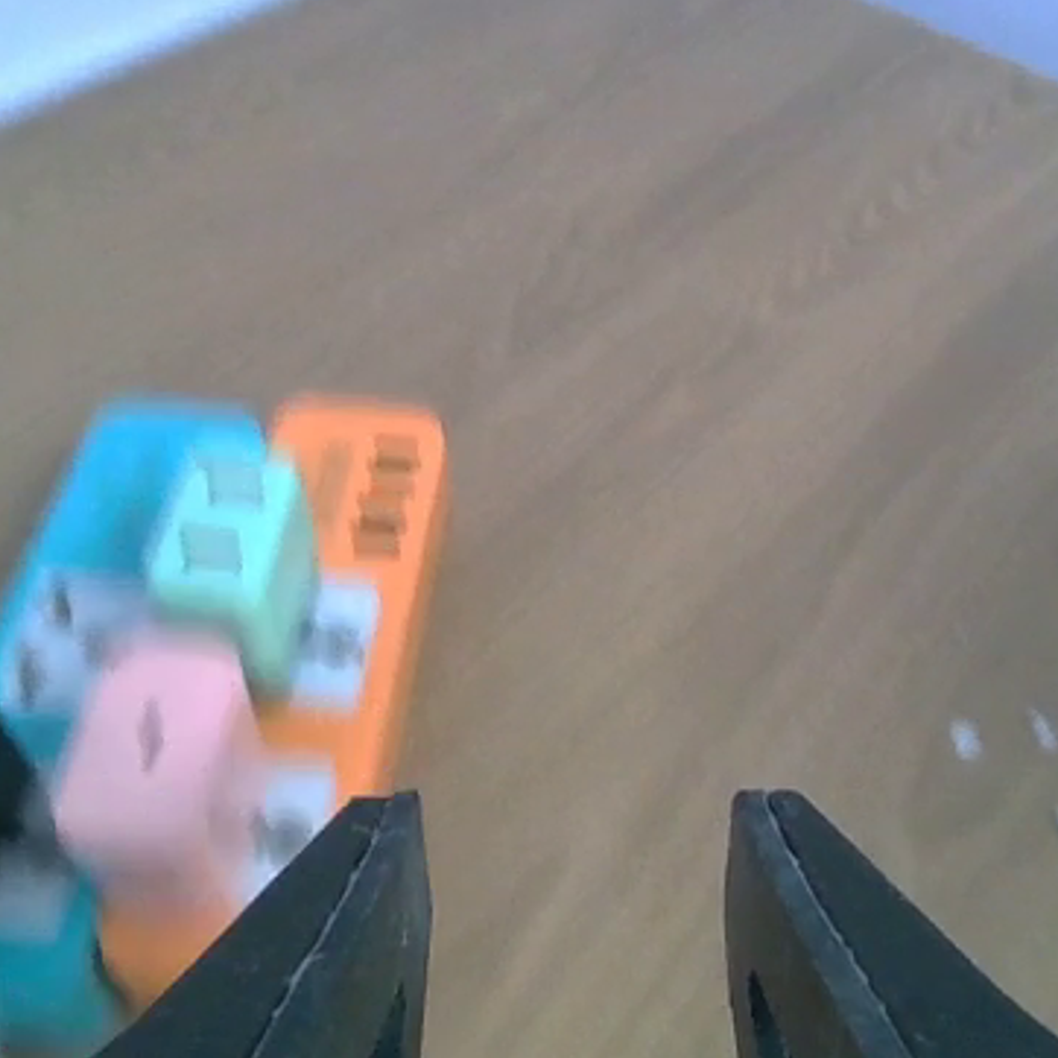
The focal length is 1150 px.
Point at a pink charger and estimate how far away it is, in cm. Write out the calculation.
Location: (165, 737)
Edge pixels: (128, 898), (183, 635)
Size in pixels = √((183 − 128)² + (898 − 635)²) = 269 px
Physical size ≈ 5.1 cm
Depth = focal length × physical size ÷ size in pixels = 1150 × 5.1 ÷ 269 = 21.8 cm
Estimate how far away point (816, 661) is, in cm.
32.2
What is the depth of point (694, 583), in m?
0.337
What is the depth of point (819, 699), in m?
0.314
